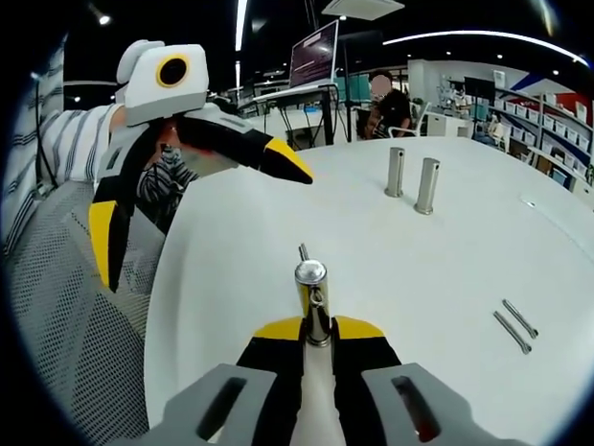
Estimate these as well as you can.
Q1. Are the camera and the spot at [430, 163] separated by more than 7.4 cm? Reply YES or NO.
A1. YES

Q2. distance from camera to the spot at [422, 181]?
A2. 0.193 m

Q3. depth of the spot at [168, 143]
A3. 0.168 m

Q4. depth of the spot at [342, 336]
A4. 0.083 m

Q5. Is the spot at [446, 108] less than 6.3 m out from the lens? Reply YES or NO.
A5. YES

